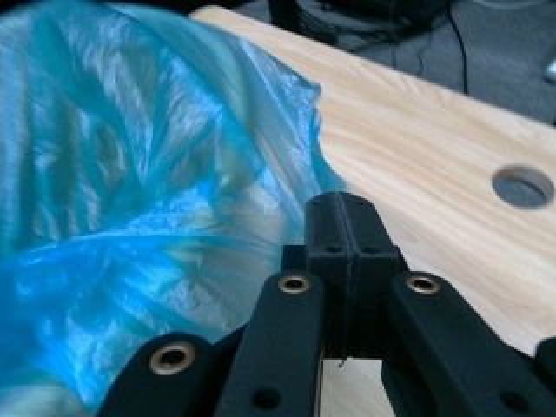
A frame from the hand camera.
Who is nearer to the camera, point (423, 393) or point (452, 99)?
point (423, 393)
How far is point (419, 136) from where the picture was taken? Measure in inches. Just the number.
14.7
Tell me the distance between the camera and point (471, 120). Measure in inches. Just the number.
14.8
point (457, 155) or point (330, 35) nearer to camera
point (457, 155)
Tell me the distance from the viewpoint to point (315, 226). Measure in inches. Just the number.
3.6
